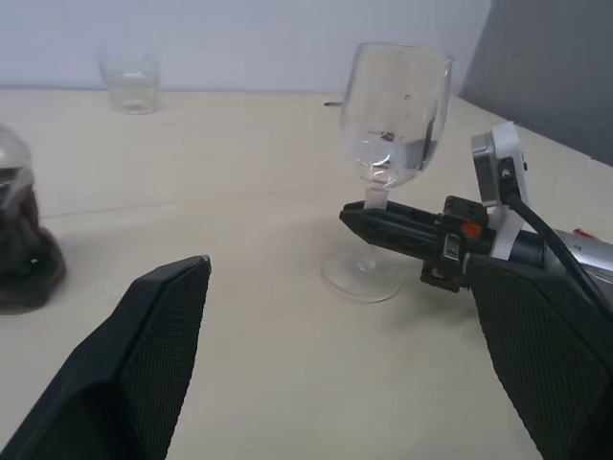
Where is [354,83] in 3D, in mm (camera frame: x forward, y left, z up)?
(247, -32, 98)

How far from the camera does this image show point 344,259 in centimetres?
34.1

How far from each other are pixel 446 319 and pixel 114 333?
0.28 meters

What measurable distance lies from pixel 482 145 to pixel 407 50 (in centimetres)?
7.5

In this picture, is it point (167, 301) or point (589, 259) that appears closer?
point (167, 301)

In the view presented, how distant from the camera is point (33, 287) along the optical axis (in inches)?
9.77

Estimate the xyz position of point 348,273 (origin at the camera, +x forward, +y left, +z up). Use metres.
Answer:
(0.325, -0.036, -0.034)

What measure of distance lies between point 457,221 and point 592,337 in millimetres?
212

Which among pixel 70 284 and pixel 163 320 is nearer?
pixel 163 320

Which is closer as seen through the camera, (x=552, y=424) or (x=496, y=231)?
(x=552, y=424)

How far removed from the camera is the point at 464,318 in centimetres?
29.8

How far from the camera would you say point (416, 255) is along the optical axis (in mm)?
277

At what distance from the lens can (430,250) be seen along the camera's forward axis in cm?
26.8

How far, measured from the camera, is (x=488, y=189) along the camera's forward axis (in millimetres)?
247

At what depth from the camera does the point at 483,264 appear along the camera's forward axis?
9.4 centimetres

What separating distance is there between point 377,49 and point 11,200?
0.790ft

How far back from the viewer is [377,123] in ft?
0.80

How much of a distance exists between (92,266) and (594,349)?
31.3 cm

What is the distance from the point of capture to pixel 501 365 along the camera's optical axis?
0.09 meters

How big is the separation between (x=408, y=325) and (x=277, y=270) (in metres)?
0.11

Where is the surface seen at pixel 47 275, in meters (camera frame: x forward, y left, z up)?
(0.256, 0.177, -0.029)
